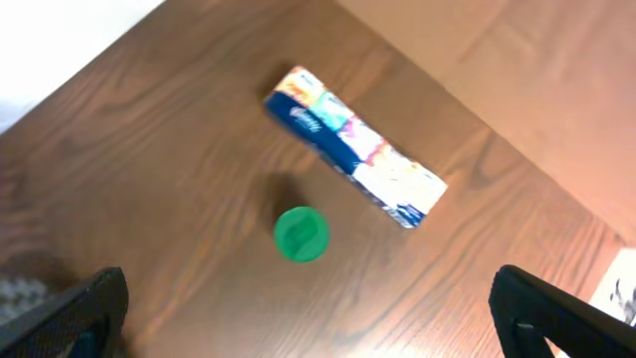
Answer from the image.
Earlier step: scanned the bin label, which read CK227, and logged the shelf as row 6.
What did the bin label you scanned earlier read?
The bin label read CK227.
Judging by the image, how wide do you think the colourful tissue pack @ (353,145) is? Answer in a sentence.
A gripper closing on the colourful tissue pack @ (353,145) needs an opening of about 0.073 m.
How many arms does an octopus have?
Eight arms
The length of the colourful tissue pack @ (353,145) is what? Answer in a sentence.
Taking its longest dimension, the colourful tissue pack @ (353,145) measures about 0.268 m.
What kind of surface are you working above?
I'm above a brown surface with a wood-grain look.
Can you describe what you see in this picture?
I see a colourful packet and a round green object on a brown wood-grain surface, with a tan surface at the upper right and two dark gripper fingers at the lower edge.
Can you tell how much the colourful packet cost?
No, I can't tell what it cost from the photo.
